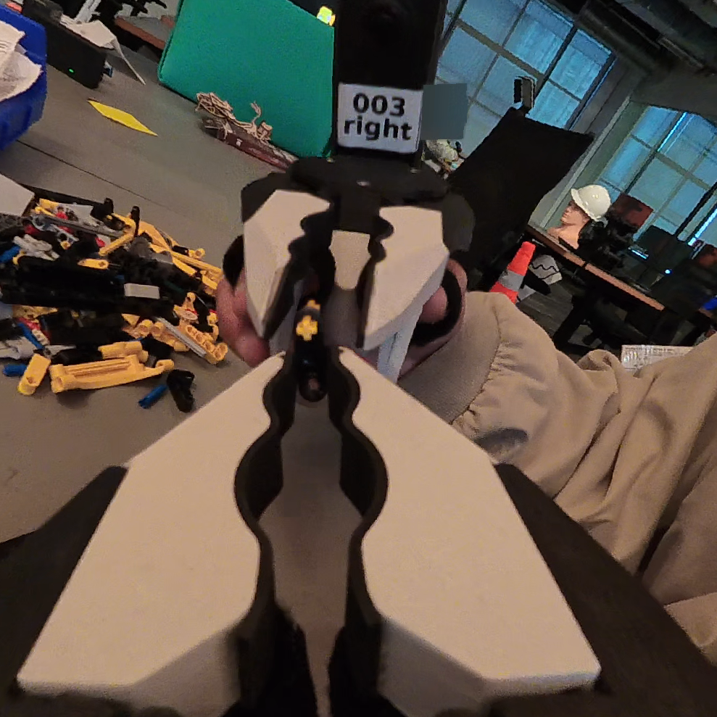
* **line length the point at 315,526 to the yellow axle near 305,330 (centimeters):** 18
* **the point at 525,163 camera distance (centimeters):** 132
* **distance camera to the yellow axle near 305,330 (centimeters):** 14
